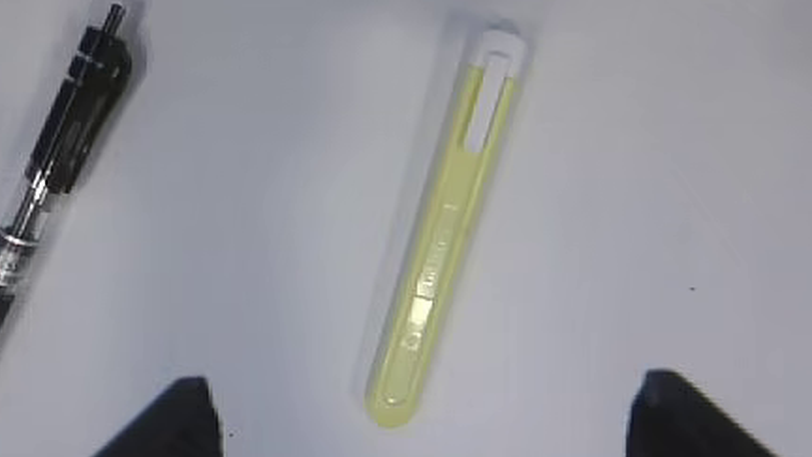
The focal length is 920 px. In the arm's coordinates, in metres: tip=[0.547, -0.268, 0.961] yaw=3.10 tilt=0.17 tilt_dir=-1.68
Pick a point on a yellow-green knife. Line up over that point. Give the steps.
Yellow-green knife: pixel (446, 224)
Spot straight below the gripper: (400, 152)
Error right in the picture ≈ 0.014 m
Error up in the picture ≈ -0.020 m
Picture right, in the arm's axes = (cos(yaw), sin(yaw)) = (cos(3.10), sin(3.10)) = (-0.999, 0.042)
Picture up, in the arm's axes = (-sin(yaw), cos(yaw)) = (-0.042, -0.999)
Move = error right × picture right + error up × picture up = 0.014 × (-0.999, 0.042) + (-0.020) × (-0.042, -0.999) = (-0.013, 0.021) m
New position = tip + move = (0.547, -0.268) + (-0.013, 0.021) = (0.534, -0.247) m
Length of the move = √((-0.013)² + 0.021²) = 0.025 m
Lined up already (within 0.02 m)? 0.025 ≥ 0.02, so no
